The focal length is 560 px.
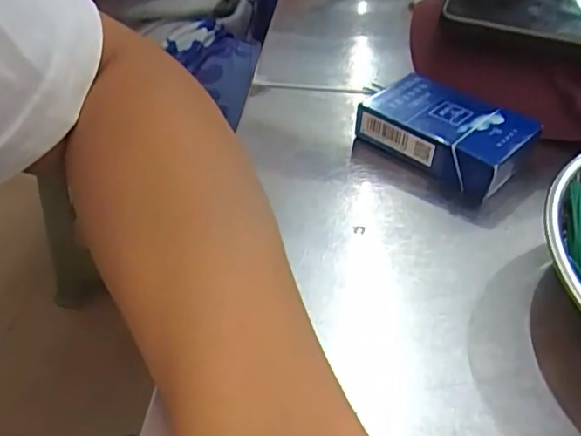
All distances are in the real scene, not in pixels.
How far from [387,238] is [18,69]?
18.2cm

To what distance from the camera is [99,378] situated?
1218mm

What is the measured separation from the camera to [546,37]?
326 millimetres

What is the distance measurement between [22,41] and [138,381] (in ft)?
3.538

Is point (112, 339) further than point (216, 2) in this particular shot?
Yes

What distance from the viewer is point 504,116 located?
315 millimetres

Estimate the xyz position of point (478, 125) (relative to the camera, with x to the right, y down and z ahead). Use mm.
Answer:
(105, -52, 314)

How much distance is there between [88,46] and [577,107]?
272mm

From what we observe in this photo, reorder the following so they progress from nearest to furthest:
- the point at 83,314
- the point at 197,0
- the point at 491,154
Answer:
the point at 491,154 → the point at 197,0 → the point at 83,314

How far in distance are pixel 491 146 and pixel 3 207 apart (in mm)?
1097

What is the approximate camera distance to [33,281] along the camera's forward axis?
118.7 centimetres

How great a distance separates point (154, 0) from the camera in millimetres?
782

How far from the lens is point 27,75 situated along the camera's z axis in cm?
24.0

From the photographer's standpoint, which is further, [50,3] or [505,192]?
[505,192]

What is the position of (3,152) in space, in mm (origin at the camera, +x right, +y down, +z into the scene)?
(-128, -29, 251)

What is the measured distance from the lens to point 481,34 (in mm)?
342

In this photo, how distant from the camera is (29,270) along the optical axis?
1.186 meters

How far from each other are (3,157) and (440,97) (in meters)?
0.244

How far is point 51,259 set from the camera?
3.779 ft

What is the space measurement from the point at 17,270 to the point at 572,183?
3.863 feet

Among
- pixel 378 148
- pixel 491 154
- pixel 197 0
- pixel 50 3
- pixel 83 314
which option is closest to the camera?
pixel 50 3

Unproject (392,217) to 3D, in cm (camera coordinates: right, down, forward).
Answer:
(5.2, 0.0, 29.0)

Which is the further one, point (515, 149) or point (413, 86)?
point (413, 86)
